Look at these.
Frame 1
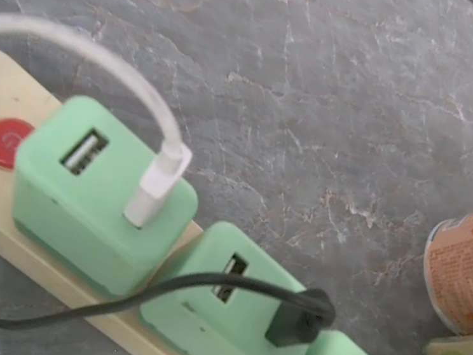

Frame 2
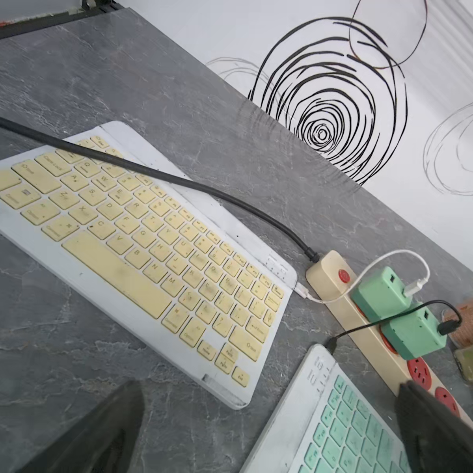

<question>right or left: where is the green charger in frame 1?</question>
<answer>Left.</answer>
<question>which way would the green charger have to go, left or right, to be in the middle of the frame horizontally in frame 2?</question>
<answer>Left.</answer>
